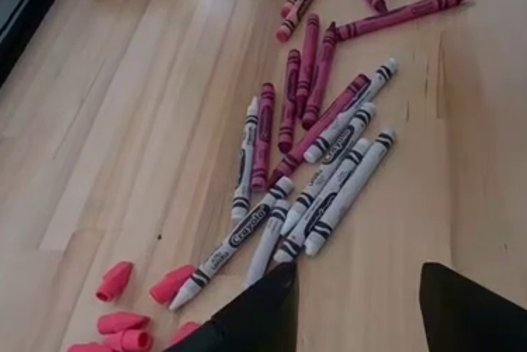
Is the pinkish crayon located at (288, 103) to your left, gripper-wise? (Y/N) Y
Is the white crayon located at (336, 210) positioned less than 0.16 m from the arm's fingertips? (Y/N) Y
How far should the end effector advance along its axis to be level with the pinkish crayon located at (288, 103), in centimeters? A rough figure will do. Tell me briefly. The approach-axis offset between the TCP and the pinkish crayon located at (288, 103) is 19 cm.
